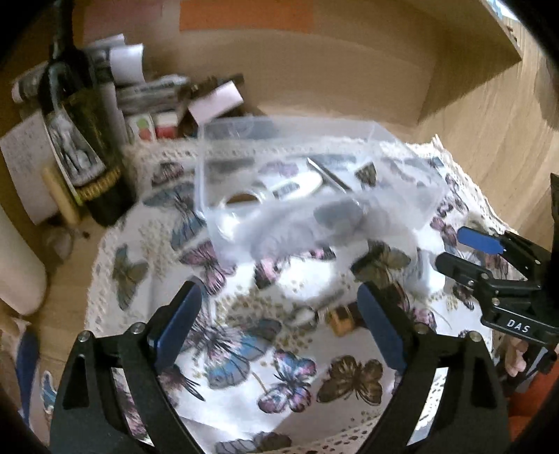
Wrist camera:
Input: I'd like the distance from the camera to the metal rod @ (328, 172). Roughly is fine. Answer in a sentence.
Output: Measured from the camera, the metal rod @ (328, 172) is 27 cm away.
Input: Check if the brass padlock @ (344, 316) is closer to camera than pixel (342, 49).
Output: Yes
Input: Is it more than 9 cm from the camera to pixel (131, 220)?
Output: Yes
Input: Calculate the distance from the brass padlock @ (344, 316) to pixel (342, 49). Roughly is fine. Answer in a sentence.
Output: The real-world distance between the brass padlock @ (344, 316) and pixel (342, 49) is approximately 41 cm.
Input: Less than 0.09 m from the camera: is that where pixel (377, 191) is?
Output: No
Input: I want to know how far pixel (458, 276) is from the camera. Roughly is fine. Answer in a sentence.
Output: The distance from the camera to pixel (458, 276) is 12 cm.
